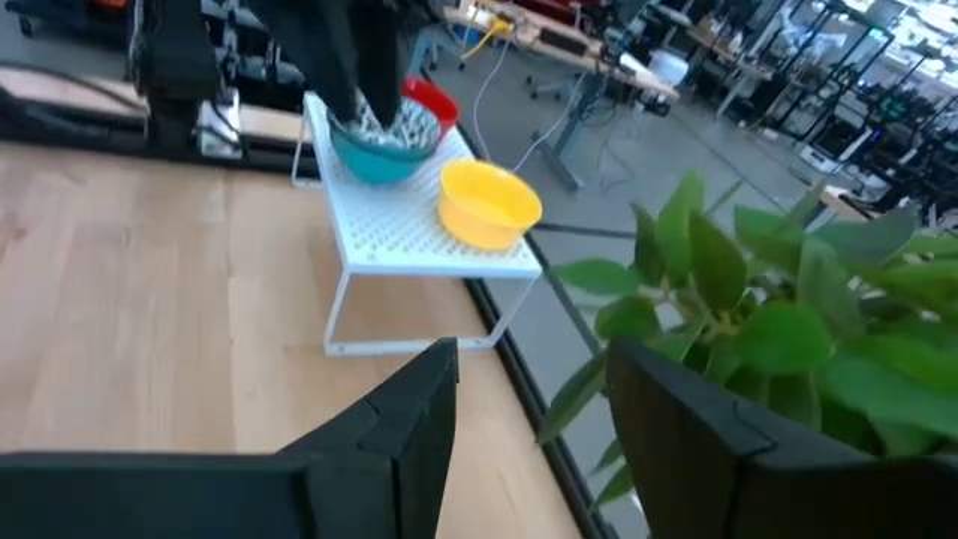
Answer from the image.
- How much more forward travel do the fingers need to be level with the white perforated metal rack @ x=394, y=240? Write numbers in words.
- thirty-six centimetres
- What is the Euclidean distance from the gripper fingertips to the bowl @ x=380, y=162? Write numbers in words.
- forty-two centimetres
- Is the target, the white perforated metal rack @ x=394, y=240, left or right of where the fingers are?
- left
